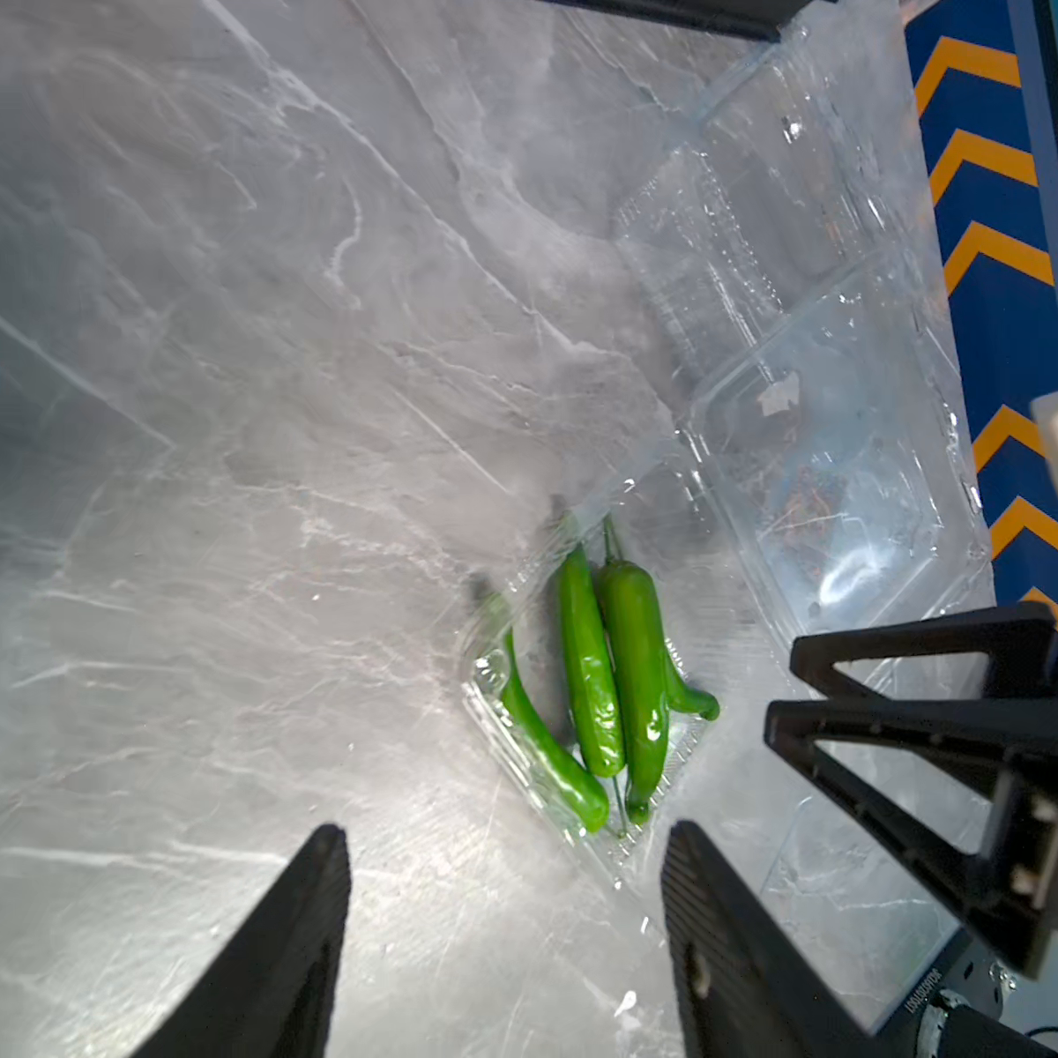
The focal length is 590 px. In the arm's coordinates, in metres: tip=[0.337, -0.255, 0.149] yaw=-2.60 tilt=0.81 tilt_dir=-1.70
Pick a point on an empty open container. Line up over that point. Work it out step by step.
Empty open container: pixel (828, 411)
Where the gripper would land: (306, 722)
Error right in the image ≈ 0.332 m
Error up in the image ≈ 0.158 m
Image right, in the arm's axes = (cos(yaw), sin(yaw)) = (cos(-2.60), sin(-2.60)) = (-0.857, -0.516)
Image up, in the arm's axes = (-sin(yaw), cos(yaw)) = (0.516, -0.857)
Move = error right * image right + error up * image up = 0.332 * (-0.857, -0.516) + 0.158 * (0.516, -0.857) = (-0.203, -0.307) m
Goal = tip + move = (0.337, -0.255) + (-0.203, -0.307) = (0.134, -0.562) m
Length of the move = sqrt((-0.203)^2 + (-0.307)^2) = 0.368 m
Already lined up (within 0.02 m)? 0.368 >= 0.02, so no
